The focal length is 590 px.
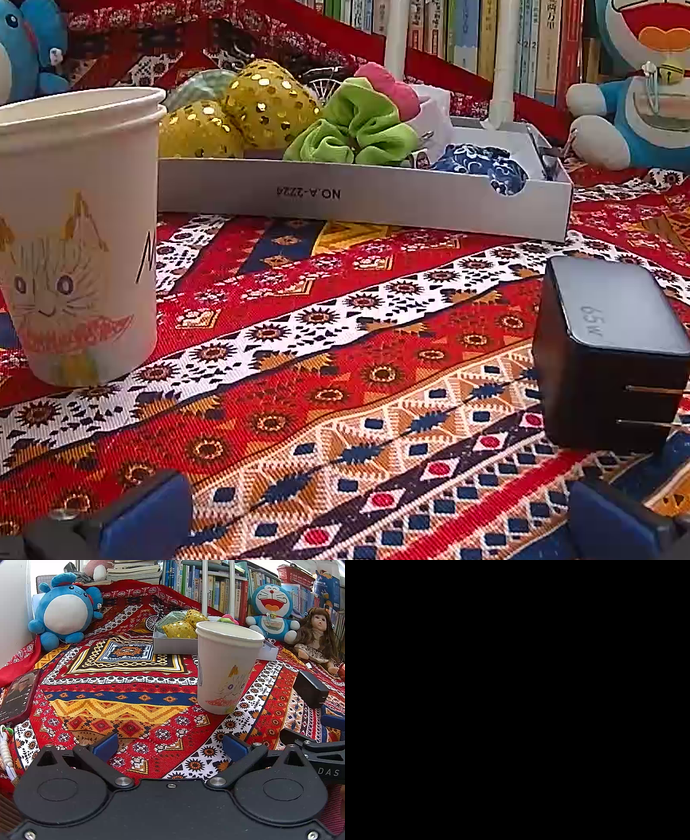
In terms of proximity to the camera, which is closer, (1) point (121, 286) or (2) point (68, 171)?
(2) point (68, 171)

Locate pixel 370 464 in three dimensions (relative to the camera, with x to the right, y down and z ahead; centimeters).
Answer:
(0.7, 5.2, 16.3)

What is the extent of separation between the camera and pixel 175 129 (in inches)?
14.51

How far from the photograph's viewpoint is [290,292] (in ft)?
0.857

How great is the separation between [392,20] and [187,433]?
0.494 meters

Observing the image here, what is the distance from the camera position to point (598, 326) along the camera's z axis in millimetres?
165

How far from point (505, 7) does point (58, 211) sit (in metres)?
0.501

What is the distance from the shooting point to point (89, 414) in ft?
0.595

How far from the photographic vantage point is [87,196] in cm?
17.1

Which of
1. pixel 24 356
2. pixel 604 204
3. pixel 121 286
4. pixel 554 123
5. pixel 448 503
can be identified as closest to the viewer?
pixel 448 503

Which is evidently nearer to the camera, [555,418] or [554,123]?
[555,418]

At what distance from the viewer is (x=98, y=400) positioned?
188mm

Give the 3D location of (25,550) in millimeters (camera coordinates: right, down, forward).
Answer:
(-50, 40, 75)

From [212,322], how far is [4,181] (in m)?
0.105

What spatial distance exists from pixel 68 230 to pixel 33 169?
2.3 centimetres

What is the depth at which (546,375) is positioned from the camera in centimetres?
18.9

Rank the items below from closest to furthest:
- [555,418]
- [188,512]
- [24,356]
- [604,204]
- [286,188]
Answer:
1. [188,512]
2. [555,418]
3. [24,356]
4. [286,188]
5. [604,204]

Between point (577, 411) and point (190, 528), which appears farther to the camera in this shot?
point (577, 411)

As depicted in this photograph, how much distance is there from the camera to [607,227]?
1.159 ft

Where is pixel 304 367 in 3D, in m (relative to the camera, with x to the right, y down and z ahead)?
(-0.014, 0.031, 0.208)

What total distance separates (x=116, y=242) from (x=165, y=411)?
0.057 metres

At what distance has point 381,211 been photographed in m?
0.330

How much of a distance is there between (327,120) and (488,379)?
22.2 centimetres
